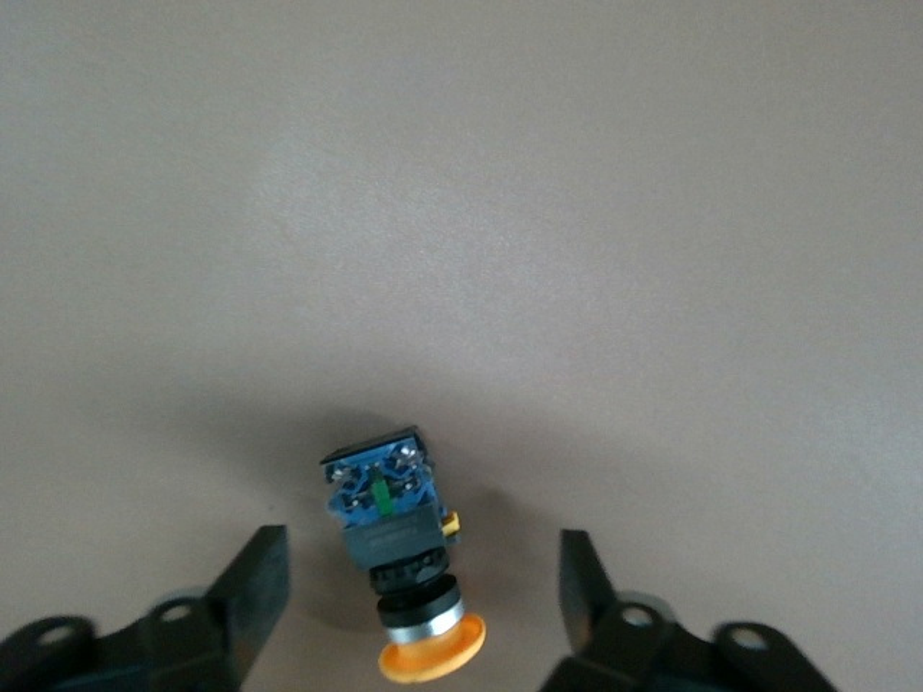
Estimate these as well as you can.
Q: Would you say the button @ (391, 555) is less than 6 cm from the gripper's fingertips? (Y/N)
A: Y
